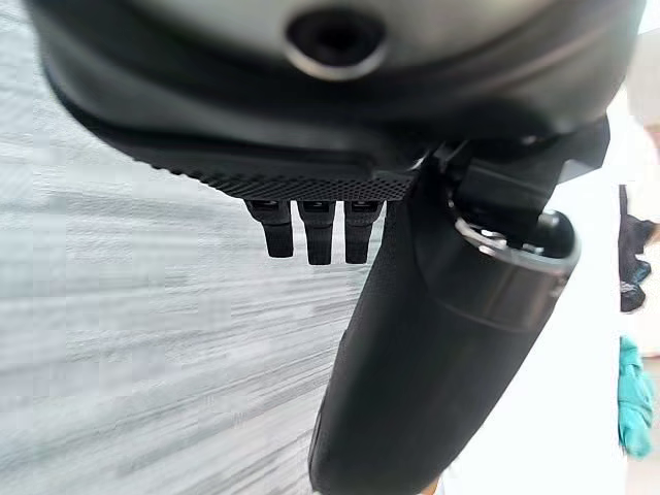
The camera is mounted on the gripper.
Give me the depth of the spot at (x=128, y=286).
A: 10.3 inches
B: 21.6 inches
B
I'd like the distance from the camera to the spot at (x=500, y=206).
A: 2.4 inches
B: 0.2 inches
C: 0.5 inches
D: 1.1 inches
A
What distance separates the spot at (x=209, y=287) from the camera?
A: 14.5 inches
B: 25.6 inches
B
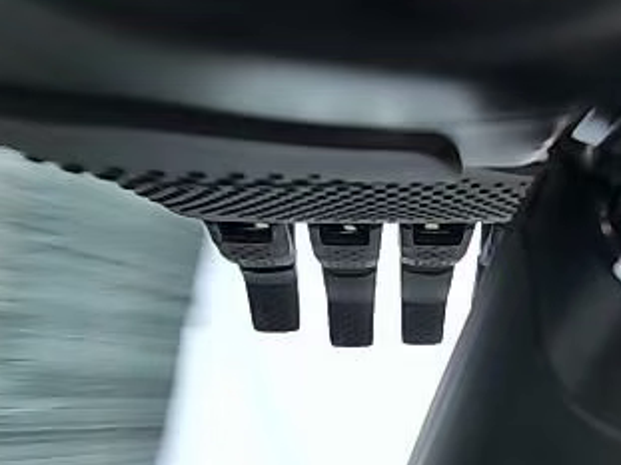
Give me the depth of the spot at (x=30, y=174).
A: 60.3 inches
B: 29.0 inches
C: 13.9 inches
B
I'd like the distance from the camera to the spot at (x=540, y=228).
A: 1.7 inches
B: 2.5 inches
B
What distance separates the spot at (x=420, y=216) from the camera?
A: 17.3 inches
B: 3.5 inches
C: 10.2 inches
D: 6.0 inches
B
